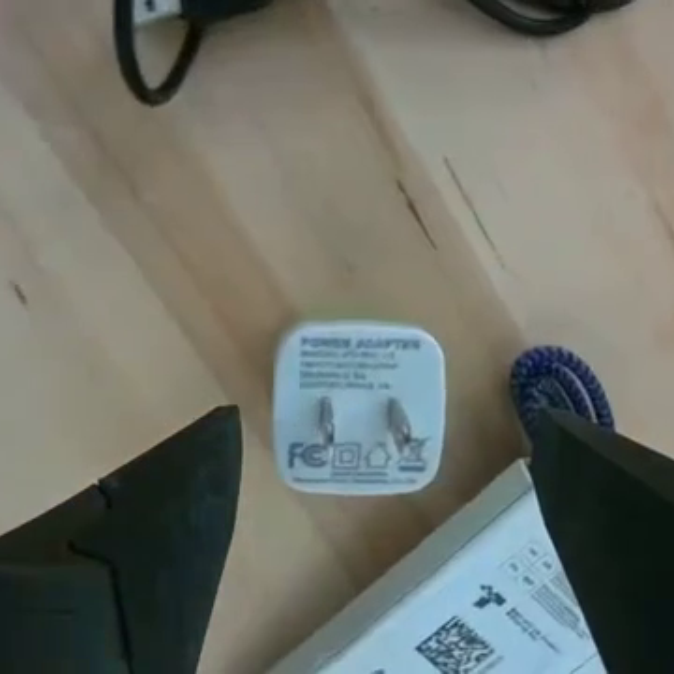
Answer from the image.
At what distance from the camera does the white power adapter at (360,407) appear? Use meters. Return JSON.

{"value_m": 0.139}

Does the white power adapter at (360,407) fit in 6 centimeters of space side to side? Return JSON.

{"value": true}

